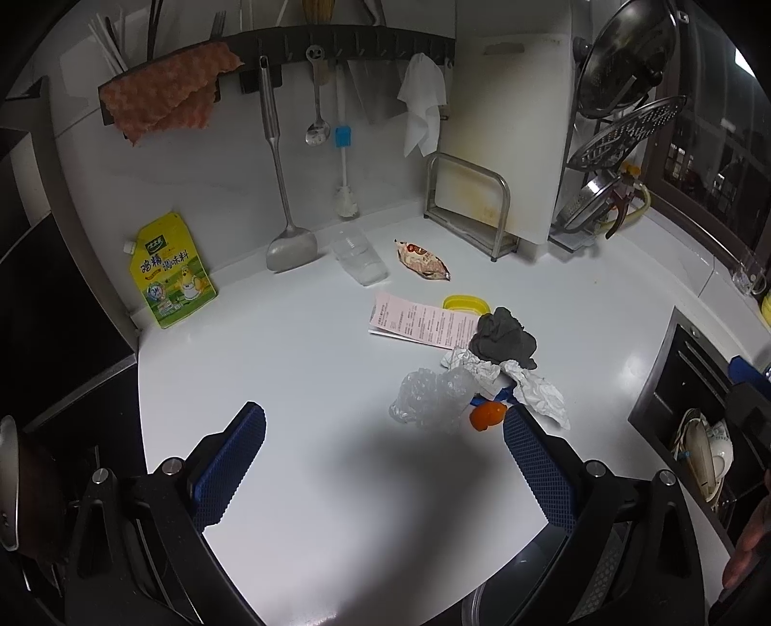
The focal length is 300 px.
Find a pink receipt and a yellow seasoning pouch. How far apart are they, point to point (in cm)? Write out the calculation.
Pink receipt: pixel (419, 324), depth ≈ 39.7 cm
Yellow seasoning pouch: pixel (171, 272), depth ≈ 39.9 cm
Difference across the image ≈ 41.5 cm
Depth difference = 39.9 - 39.7 = 0.2 cm
Straight-line distance = √(difference across the image² + depth difference²) = √(41.5² + 0.2²) = 41.5 cm
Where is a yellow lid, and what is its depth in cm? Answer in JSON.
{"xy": [465, 304], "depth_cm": 43.2}
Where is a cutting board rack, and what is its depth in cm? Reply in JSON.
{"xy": [470, 207], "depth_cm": 53.7}
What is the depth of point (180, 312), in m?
0.43
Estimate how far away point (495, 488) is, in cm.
26.2
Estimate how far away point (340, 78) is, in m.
0.36
